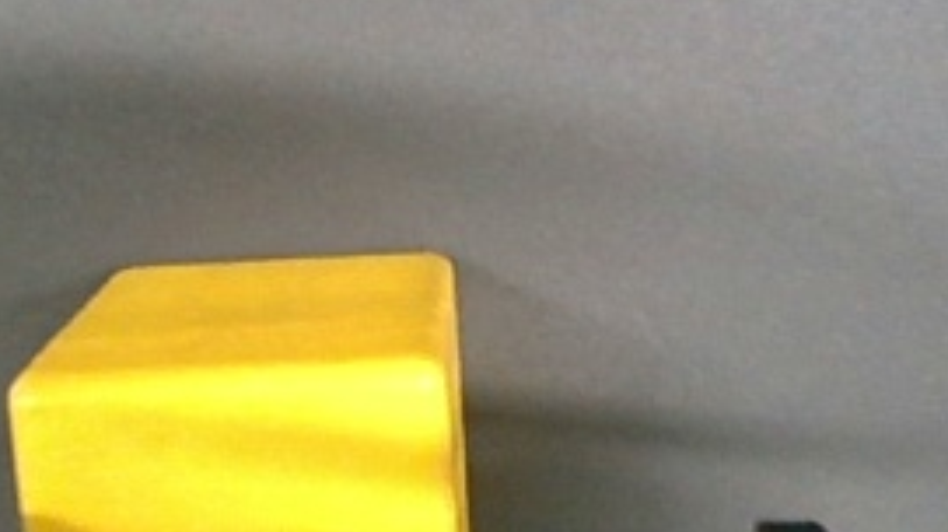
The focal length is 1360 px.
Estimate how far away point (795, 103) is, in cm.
19.6
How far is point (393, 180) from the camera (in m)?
0.198
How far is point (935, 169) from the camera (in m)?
0.197
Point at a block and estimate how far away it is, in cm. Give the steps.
Position in the image: (243, 428)
Endpoints: (27, 527), (467, 505)
Apparent span = sqrt((467 - 27)^2 + (527 - 505)^2) = 441 px
True span ≈ 4.9 cm
Distance = focal length * true span / apparent span = 1360 * 4.9 / 441 = 15.1 cm
